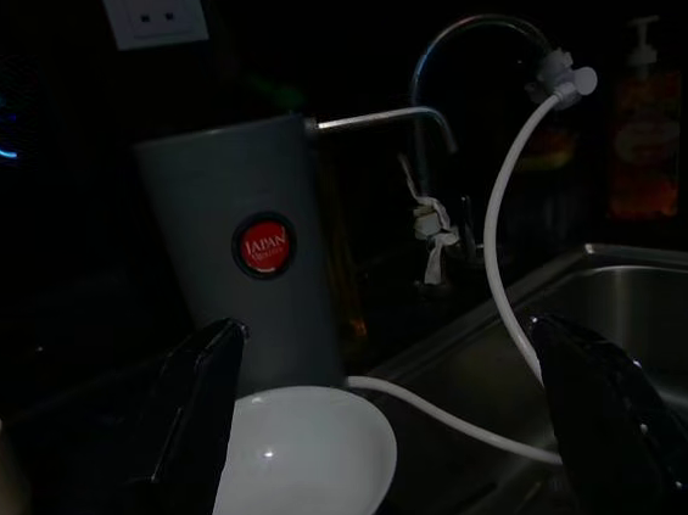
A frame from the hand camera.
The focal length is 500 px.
Estimate depth: the surface at x=318, y=359. Use a full sentence. Answer: The distance between the camera and the surface at x=318, y=359 comes out to 40.9 cm.
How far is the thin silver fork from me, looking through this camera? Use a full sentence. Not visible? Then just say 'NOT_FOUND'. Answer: NOT_FOUND
Find the bowl and give the pixel. Not visible? Then just say 'NOT_FOUND'. Answer: x=307, y=458
What's the camera depth reading for the surface at x=292, y=432? Use a full sentence. Answer: The distance from the camera to the surface at x=292, y=432 is 35.4 cm.
